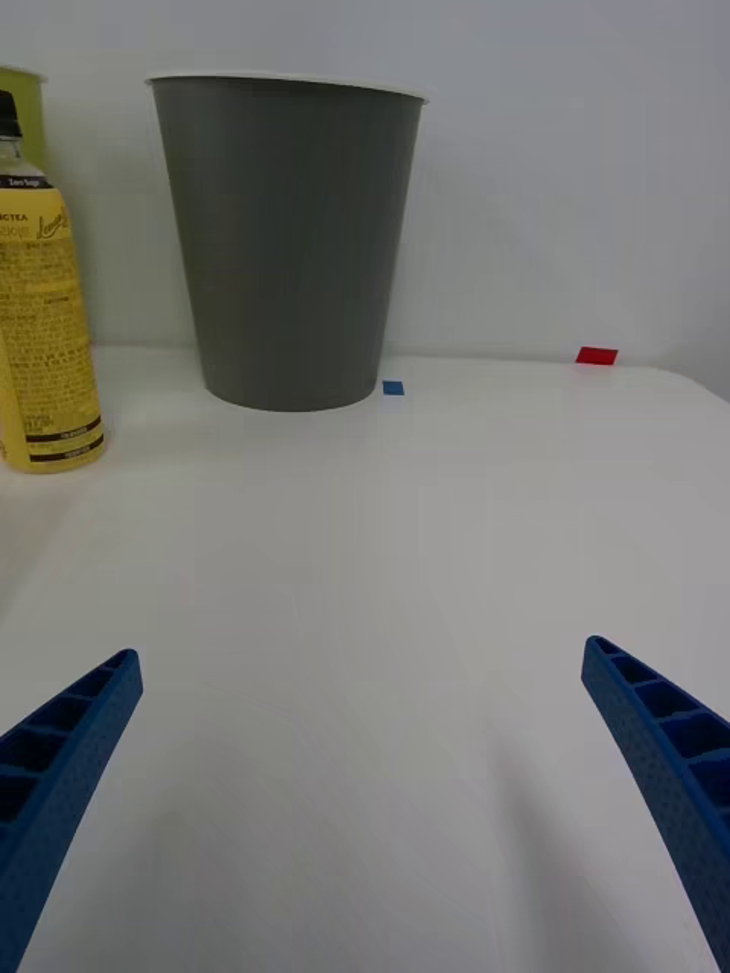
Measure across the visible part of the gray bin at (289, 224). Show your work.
Real size ~ 22.8 cm
Edges: (254, 406), (288, 78)
Size in the image = sqrt((288 - 254)**2 + (406 - 78)**2) = 330 px
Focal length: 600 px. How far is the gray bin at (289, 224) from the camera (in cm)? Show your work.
Depth = focal length * real size / size in the image = 600 * 22.8 / 330 = 41.5 cm
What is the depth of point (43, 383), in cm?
34.6
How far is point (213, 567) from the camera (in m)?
0.304
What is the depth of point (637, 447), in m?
0.470
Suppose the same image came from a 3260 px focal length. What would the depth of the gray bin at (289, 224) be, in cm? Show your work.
Depth = focal length * real size / size in the image = 3260 * 22.8 / 330 = 225.2 cm
